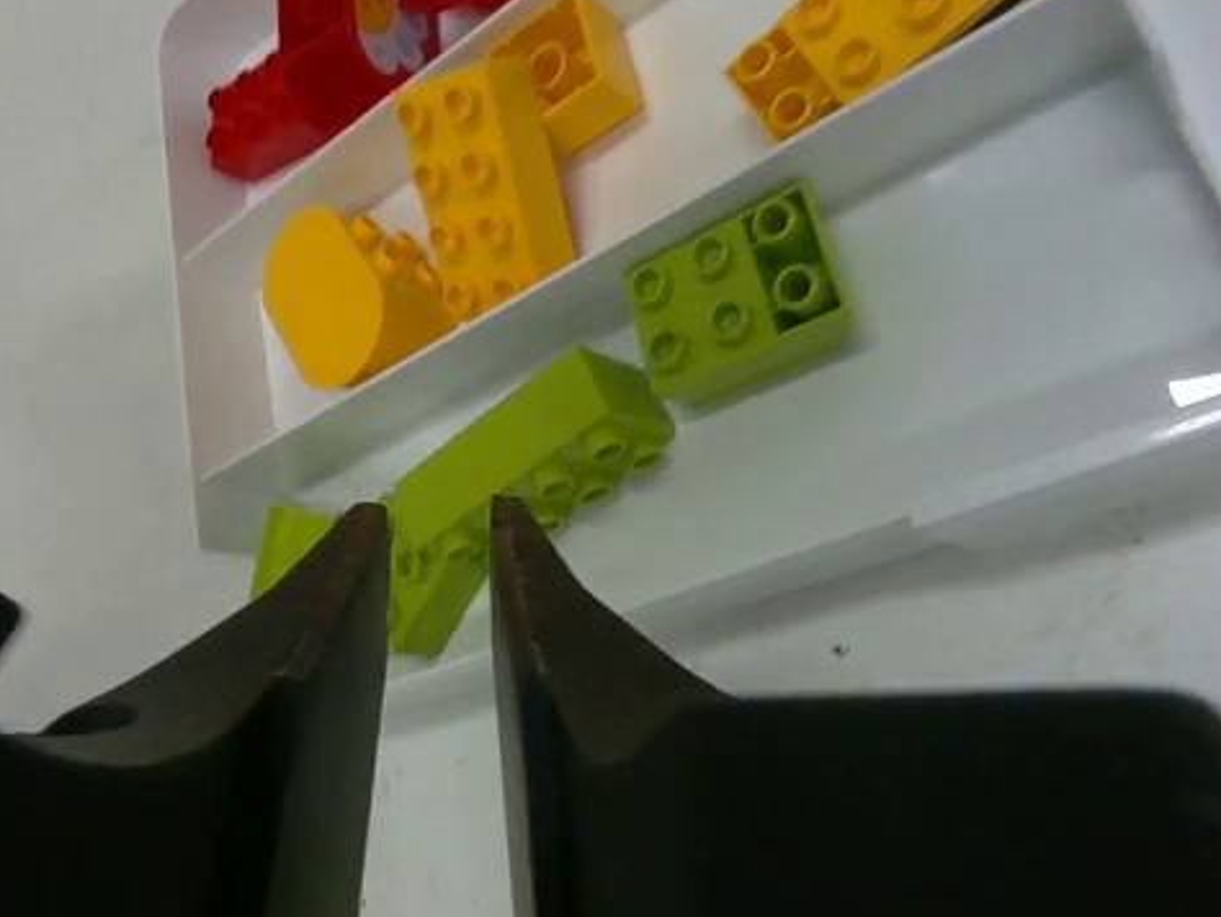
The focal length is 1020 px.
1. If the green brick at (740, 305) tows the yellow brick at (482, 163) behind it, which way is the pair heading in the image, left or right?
right
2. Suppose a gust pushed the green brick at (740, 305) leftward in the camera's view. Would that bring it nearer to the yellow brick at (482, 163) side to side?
yes
